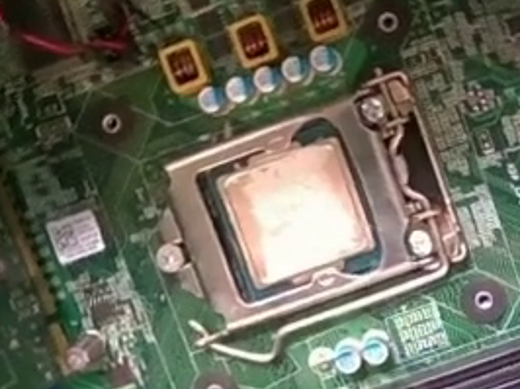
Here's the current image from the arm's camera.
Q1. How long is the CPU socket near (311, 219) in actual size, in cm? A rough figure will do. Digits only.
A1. 7

